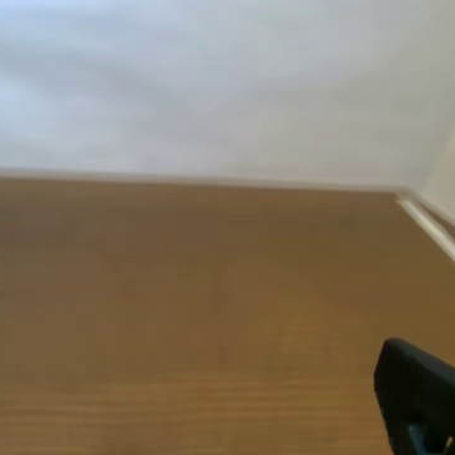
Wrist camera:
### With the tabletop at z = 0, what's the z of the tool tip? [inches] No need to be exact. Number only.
7

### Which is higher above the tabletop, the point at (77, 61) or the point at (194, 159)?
point at (77, 61)

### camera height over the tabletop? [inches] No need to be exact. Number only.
10

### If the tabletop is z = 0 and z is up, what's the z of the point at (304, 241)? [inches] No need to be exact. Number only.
0

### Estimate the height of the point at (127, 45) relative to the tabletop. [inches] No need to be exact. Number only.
7

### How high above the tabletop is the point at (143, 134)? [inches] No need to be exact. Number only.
3

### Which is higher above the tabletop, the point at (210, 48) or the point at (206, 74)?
point at (210, 48)

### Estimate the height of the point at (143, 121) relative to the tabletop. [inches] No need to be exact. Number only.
4

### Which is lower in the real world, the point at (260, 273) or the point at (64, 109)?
point at (260, 273)

